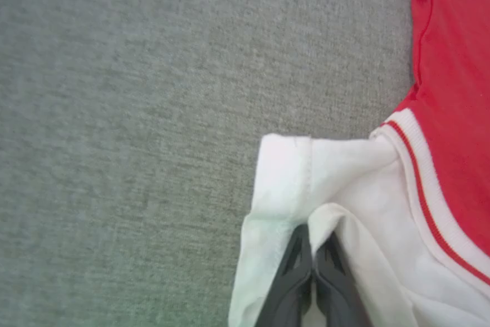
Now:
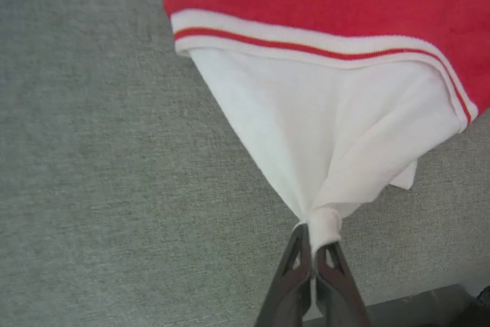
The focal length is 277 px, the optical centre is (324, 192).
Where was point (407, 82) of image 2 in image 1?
[489, 323]
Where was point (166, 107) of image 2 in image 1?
[136, 300]
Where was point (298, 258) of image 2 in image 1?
on the gripper
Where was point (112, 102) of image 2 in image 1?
[59, 278]
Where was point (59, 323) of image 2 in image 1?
out of view
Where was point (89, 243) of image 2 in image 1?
out of view
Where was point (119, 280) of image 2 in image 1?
out of view
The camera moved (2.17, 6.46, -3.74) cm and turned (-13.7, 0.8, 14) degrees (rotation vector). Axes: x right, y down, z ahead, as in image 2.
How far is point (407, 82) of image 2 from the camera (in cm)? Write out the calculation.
Same point in image 1: (489, 323)
Lens distortion: small
Without the rotation = (489, 323) rotated by (13.7, -0.8, -14) degrees = (491, 210)
Shift in y = 210 - 82 = 128 px
Pixels from centre = 210 - 192 = 18 px
Depth = (focal length * move down - pixels from centre * move ahead) / shift = (277 * 6.46 - 18 * (-3.74)) / 128 = (1789.42 - (-67.32)) / 128 = 1856.74 / 128 = 14.5 cm
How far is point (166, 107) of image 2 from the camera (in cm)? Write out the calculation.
Same point in image 1: (136, 300)
Lens distortion: small
Without the rotation = (136, 300) rotated by (13.7, -0.8, -14) degrees = (167, 269)
Shift in y = 269 - 107 = 162 px
Pixels from centre = 269 - 192 = 77 px
Depth = (focal length * move down - pixels from centre * move ahead) / shift = (277 * 6.46 - 77 * (-3.74)) / 162 = (1789.42 - (-287.98)) / 162 = 2077.4 / 162 = 12.8 cm
